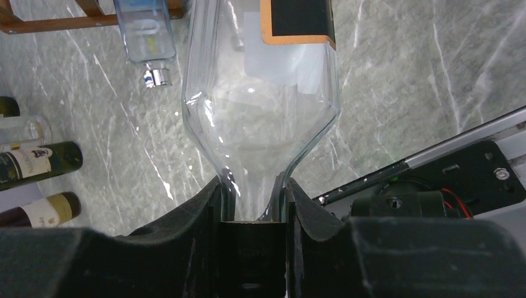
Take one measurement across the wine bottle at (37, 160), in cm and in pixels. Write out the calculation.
Real span ~ 7.0 cm
Edge pixels: (34, 147), (43, 180)
Span in the image = sqrt((43 - 34)**2 + (180 - 147)**2) = 34 px
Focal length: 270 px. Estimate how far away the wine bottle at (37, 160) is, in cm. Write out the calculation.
Depth = focal length * real span / span in the image = 270 * 7.0 / 34 = 55.6 cm
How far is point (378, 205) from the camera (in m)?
0.212
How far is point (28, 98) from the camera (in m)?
0.689
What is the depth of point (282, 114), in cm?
13.3
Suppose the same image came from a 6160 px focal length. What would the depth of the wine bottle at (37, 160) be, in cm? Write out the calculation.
Depth = focal length * real span / span in the image = 6160 * 7.0 / 34 = 1268.2 cm
